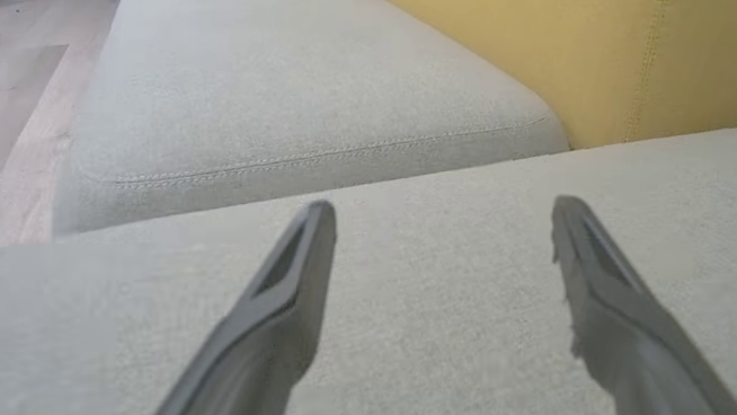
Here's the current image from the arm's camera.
range to the point at 186,243: 0.362 metres
deeper of the point at 734,94 and the point at 447,281: the point at 734,94
the point at 115,312 distance to camera: 0.301 metres
deeper of the point at 645,321 and the point at 694,52: the point at 694,52
distance the point at 447,281 to the point at 694,52: 0.468 metres
